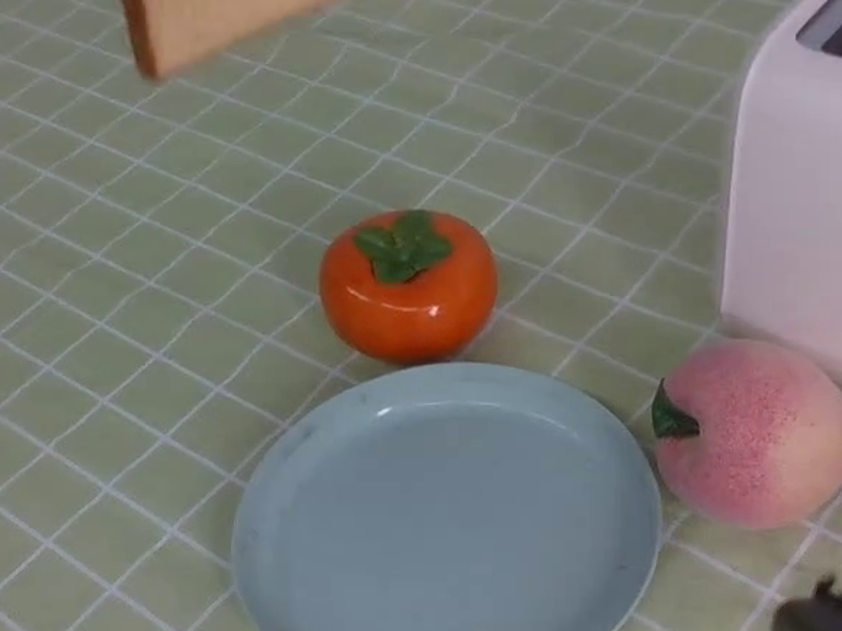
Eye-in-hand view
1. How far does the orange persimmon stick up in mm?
65
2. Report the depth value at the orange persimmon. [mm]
631
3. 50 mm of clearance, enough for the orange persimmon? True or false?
false
